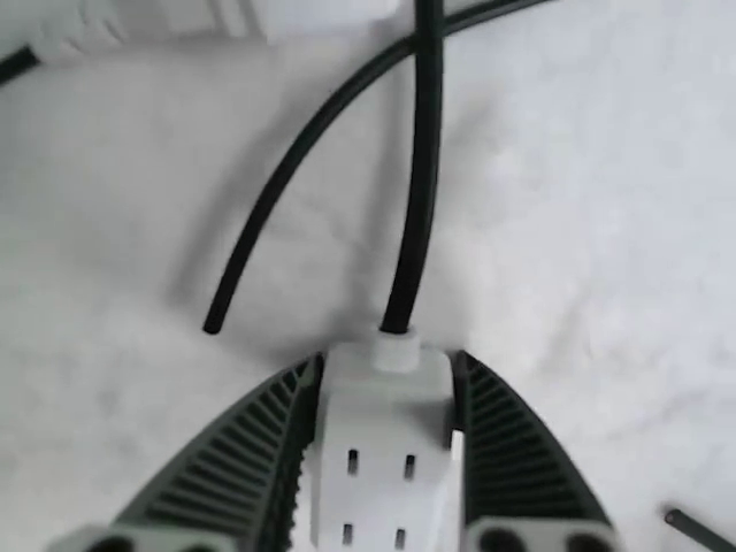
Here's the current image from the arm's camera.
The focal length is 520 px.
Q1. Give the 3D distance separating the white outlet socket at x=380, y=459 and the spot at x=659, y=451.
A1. Close to 9.4 cm.

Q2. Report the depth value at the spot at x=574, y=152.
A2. I'd say 12.0 cm.

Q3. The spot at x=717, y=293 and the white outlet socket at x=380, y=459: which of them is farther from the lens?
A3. The spot at x=717, y=293, it's more distant.

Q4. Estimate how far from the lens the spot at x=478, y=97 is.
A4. I'd say 11.6 cm.

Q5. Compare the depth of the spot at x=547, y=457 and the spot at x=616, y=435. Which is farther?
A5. Probably the spot at x=616, y=435.

